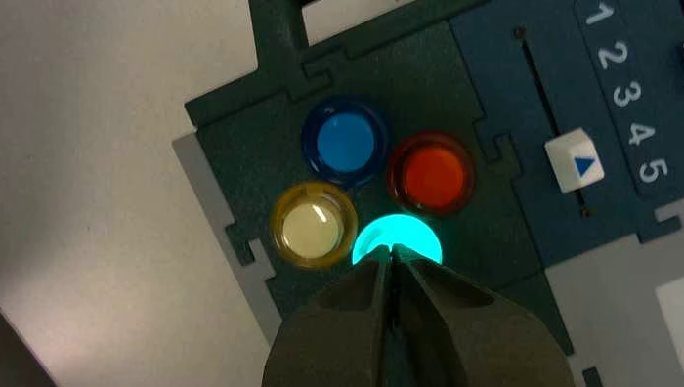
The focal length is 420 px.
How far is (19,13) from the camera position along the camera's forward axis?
0.24m

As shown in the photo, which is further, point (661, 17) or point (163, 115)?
point (163, 115)

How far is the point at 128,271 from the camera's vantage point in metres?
0.26

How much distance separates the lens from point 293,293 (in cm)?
16.2

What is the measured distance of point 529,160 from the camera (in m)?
0.15

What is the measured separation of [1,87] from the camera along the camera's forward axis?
0.819 ft

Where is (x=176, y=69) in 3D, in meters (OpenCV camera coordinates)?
(-0.093, -0.070, 0.240)

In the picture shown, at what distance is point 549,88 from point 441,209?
0.191ft

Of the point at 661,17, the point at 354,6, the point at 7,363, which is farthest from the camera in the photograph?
the point at 7,363

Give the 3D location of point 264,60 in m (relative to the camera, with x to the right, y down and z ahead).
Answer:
(-0.028, -0.048, 0.150)

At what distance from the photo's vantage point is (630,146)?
14.4cm

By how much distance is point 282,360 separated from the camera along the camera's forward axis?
2.85 inches

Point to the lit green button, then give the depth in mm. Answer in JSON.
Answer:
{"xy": [397, 236], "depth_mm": 149}

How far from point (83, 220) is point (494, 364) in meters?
0.26

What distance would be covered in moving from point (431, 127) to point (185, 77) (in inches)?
6.22

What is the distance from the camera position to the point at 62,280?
26.5 cm

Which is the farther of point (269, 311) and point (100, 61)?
point (100, 61)

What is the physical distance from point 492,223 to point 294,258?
7.4 centimetres
